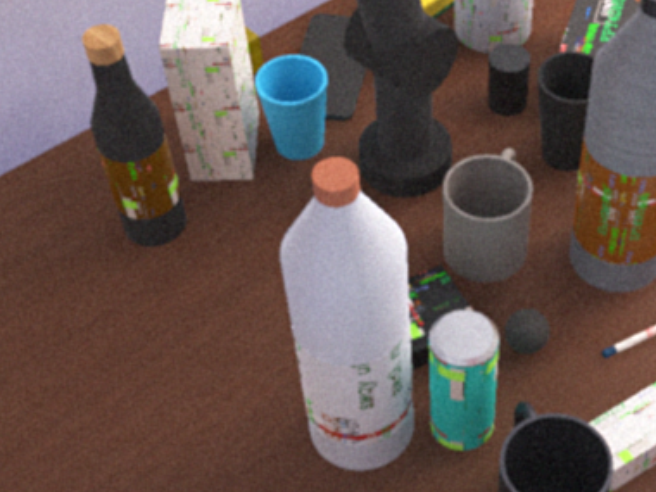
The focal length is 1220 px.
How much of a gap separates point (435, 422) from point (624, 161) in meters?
0.262

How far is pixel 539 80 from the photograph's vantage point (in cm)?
113.3

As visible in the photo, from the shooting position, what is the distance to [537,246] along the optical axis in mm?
1139

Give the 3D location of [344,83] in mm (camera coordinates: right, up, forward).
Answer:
(18, 170, 1287)

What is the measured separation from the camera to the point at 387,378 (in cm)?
91.1

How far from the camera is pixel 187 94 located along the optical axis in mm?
1134

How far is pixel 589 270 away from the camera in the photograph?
3.586 ft

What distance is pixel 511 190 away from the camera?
111.7cm

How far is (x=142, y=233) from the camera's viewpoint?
3.808 feet

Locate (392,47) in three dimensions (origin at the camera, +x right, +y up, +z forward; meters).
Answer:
(0.057, 0.171, 1.058)

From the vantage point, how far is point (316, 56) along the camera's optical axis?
1317mm
